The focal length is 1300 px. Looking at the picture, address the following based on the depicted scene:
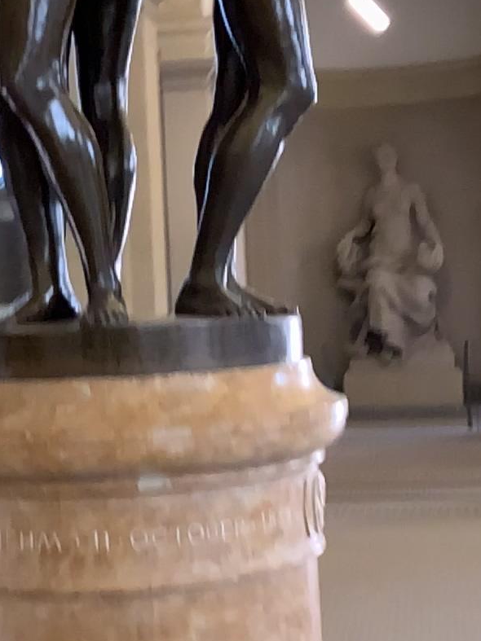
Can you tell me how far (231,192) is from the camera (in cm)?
155

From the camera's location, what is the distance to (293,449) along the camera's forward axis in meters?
1.49

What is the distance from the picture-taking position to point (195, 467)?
1422mm

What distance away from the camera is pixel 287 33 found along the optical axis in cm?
151

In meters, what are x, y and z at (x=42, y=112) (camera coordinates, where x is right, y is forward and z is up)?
(-0.22, 1.45, 0.23)

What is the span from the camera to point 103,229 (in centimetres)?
149

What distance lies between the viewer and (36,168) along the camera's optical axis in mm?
1465

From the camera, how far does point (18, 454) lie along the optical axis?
140 cm

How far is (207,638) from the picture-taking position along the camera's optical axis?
4.73 feet

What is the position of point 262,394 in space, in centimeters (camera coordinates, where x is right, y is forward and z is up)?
(2, 145, -8)

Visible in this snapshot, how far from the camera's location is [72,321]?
1.48 m

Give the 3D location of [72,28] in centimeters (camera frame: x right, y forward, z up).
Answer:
(-22, 170, 39)
